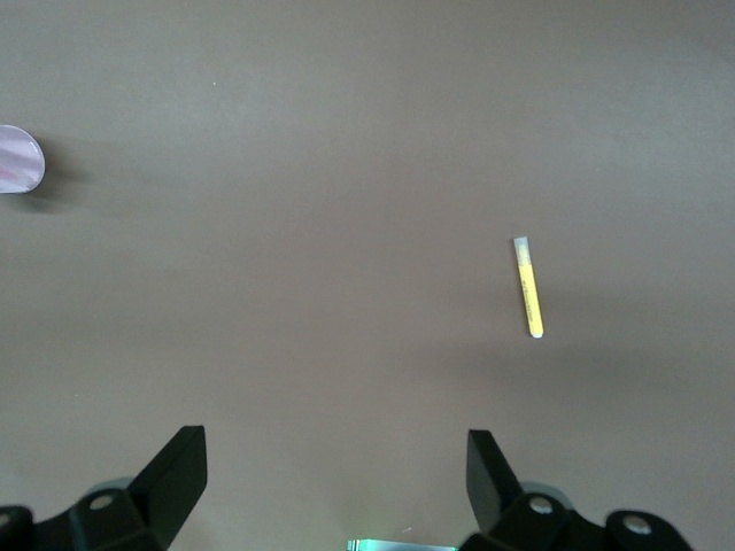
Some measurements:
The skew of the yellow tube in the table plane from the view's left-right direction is 75 deg.
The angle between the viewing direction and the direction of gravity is 13 deg.
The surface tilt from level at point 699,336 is 0 deg.
